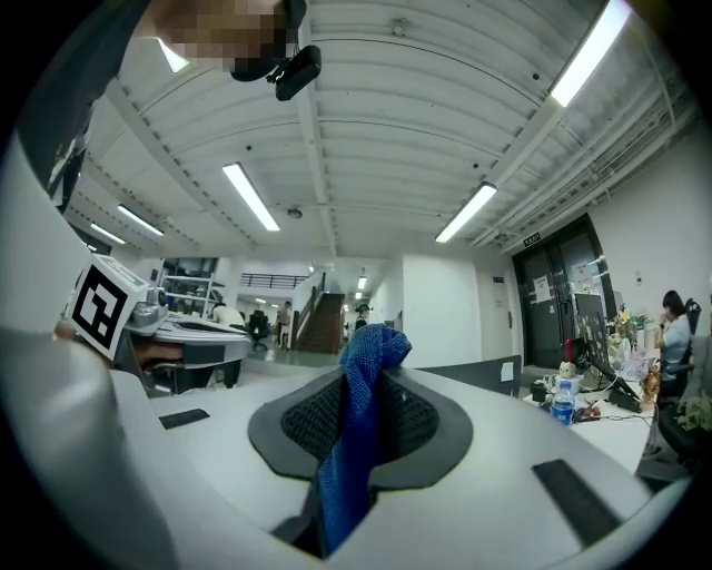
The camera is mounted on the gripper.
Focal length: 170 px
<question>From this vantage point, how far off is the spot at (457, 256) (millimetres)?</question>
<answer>About 2837 mm</answer>
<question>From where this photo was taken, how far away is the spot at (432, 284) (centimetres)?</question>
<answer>About 264.1 cm</answer>
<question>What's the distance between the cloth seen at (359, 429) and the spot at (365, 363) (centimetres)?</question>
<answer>About 3.8 cm</answer>
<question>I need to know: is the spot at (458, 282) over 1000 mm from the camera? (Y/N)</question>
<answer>Y</answer>
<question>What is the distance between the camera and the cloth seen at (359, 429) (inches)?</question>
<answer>About 2.9 in</answer>
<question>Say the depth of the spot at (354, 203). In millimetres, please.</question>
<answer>About 2313 mm</answer>
